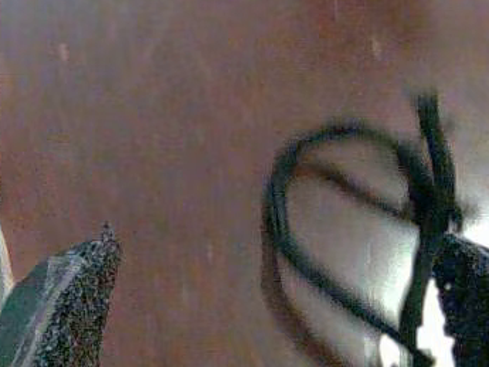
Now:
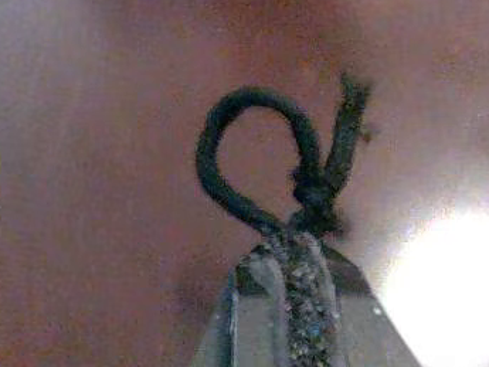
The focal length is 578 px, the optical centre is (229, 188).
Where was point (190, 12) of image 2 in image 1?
out of view
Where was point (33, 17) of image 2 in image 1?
out of view
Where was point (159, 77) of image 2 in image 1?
[238, 21]
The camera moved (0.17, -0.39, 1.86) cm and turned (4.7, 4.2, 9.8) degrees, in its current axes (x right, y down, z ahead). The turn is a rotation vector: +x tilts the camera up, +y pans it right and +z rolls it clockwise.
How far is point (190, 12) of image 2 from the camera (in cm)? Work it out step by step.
Same point in image 1: out of view, so can't triangulate
Estimated depth: about 18.3 cm
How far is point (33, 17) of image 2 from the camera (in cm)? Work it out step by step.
Same point in image 1: out of view, so can't triangulate
Estimated depth: about 19.5 cm
